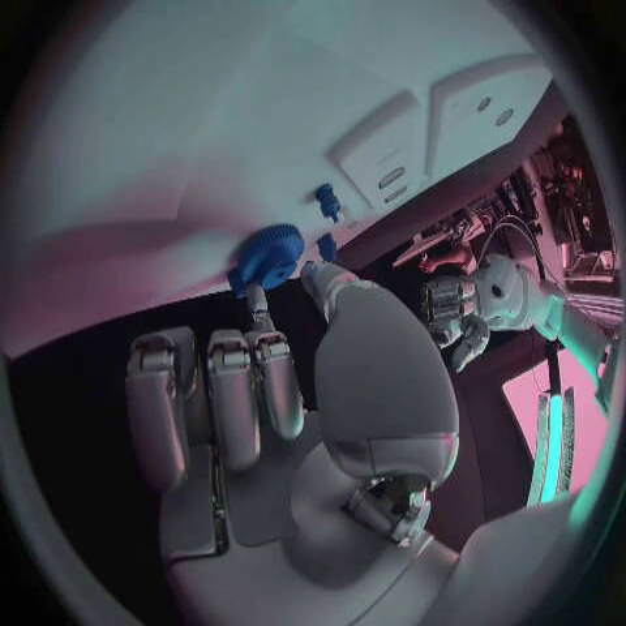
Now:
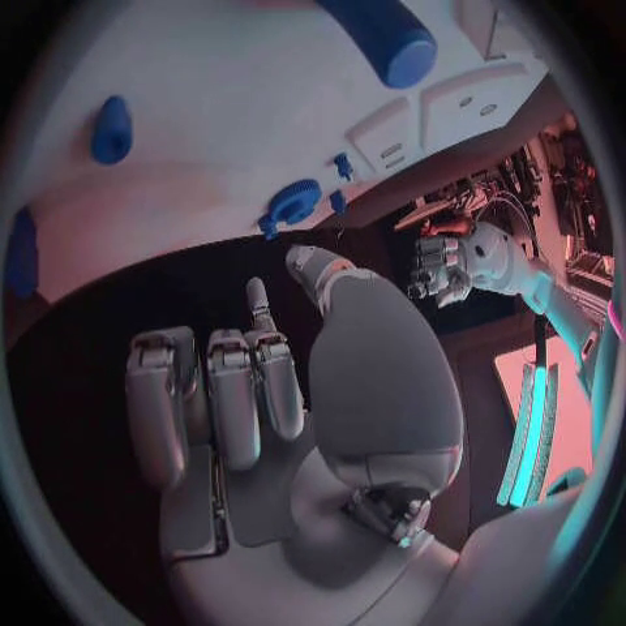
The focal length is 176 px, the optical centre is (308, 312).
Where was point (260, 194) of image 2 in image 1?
[216, 247]
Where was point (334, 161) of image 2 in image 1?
[315, 195]
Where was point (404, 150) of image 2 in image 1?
[407, 177]
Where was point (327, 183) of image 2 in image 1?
[309, 226]
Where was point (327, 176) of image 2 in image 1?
[309, 217]
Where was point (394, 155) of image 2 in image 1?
[394, 185]
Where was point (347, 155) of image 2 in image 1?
[333, 187]
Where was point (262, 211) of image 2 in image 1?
[229, 266]
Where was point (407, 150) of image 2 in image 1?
[410, 177]
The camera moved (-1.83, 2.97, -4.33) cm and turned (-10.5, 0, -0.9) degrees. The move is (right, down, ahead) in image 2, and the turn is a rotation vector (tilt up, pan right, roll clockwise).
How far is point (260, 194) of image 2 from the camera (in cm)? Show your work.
Match in image 1: (216, 247)
Lens distortion: too large to triangulate
Estimated depth: about 14.1 cm
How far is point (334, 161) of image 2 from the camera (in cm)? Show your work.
Match in image 1: (315, 195)
Lens distortion: too large to triangulate
Estimated depth: about 14.2 cm
